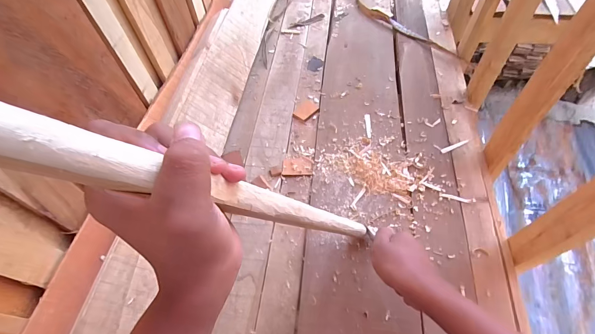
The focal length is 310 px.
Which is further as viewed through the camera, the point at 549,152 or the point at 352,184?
the point at 549,152

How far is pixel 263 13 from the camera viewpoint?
974 mm

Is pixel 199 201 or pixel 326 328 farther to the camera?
pixel 326 328

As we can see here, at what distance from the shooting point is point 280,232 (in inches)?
23.36

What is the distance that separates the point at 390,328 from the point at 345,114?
467mm

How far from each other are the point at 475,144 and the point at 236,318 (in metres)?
0.607

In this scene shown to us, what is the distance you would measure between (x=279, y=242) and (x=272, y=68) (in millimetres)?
512

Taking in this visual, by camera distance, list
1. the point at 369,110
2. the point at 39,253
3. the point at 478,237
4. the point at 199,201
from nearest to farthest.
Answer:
1. the point at 199,201
2. the point at 39,253
3. the point at 478,237
4. the point at 369,110

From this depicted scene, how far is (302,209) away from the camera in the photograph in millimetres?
293

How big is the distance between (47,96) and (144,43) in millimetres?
264

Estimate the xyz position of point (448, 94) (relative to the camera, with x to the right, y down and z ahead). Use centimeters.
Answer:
(37.9, -18.2, 77.7)

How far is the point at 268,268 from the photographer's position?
554 millimetres

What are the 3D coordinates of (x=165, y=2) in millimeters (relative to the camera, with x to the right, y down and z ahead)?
(-301, -376, 708)

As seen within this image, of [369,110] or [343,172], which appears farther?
[369,110]

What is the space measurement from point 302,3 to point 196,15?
38.5 centimetres

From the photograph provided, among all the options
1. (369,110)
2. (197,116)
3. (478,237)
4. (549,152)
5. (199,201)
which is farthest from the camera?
(549,152)

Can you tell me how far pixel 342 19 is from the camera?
99.0cm

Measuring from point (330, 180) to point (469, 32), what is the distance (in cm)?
56.9

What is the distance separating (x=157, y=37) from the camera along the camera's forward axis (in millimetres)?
674

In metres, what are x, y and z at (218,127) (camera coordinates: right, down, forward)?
(-0.180, -0.091, 0.708)

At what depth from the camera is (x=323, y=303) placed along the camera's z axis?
511 mm

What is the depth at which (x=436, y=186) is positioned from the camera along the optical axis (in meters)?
0.625

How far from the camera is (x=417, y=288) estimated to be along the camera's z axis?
1.198 feet
